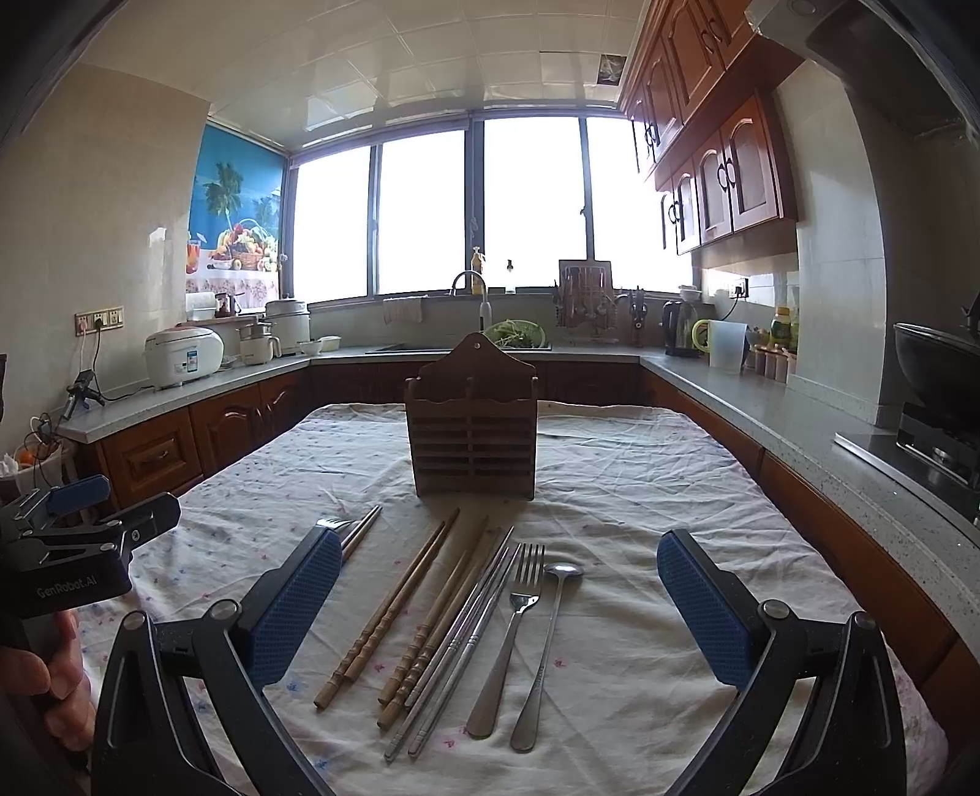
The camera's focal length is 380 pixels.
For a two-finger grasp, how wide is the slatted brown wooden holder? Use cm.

~14.4 cm

